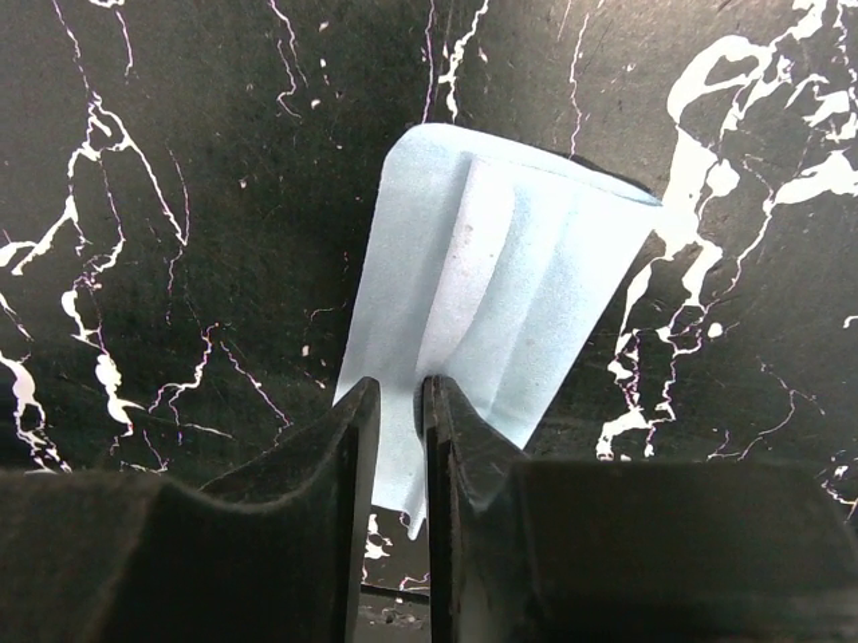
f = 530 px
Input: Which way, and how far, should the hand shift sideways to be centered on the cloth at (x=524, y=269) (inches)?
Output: right: 1.3 in
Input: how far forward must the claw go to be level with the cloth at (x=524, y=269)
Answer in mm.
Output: approximately 20 mm
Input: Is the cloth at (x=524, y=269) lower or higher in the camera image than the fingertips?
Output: higher
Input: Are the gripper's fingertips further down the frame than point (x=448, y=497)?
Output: no
